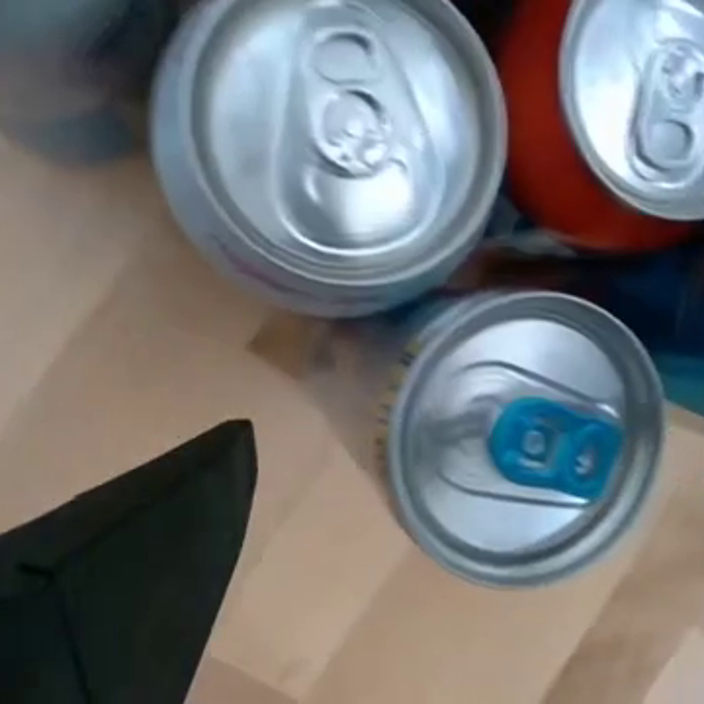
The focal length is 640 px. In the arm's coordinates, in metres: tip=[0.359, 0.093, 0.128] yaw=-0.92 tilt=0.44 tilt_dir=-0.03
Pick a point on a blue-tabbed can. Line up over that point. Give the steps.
Blue-tabbed can: pixel (527, 440)
Spot straight below the gripper: (484, 462)
Gap right in the picture ≈ 0.008 m
Gap up in the picture ≈ 0.003 m
Picture right, in the arm's axes = (cos(yaw), sin(yaw)) = (cos(-0.92), sin(-0.92)) = (0.606, -0.796)
Picture up, in the arm's axes = (-sin(yaw), cos(yaw)) = (0.796, 0.606)
Move = gap right * picture right + gap up * picture up = 0.008 * (0.606, -0.796) + 0.003 * (0.796, 0.606) = (0.007, -0.005) m
Goal = tip + move = (0.359, 0.093) + (0.007, -0.005) = (0.366, 0.088) m
Length of the move = sqrt(0.007^2 + (-0.005)^2) = 0.009 m
Lined up before the move (within 0.02 m)? 0.009 < 0.02, so yes
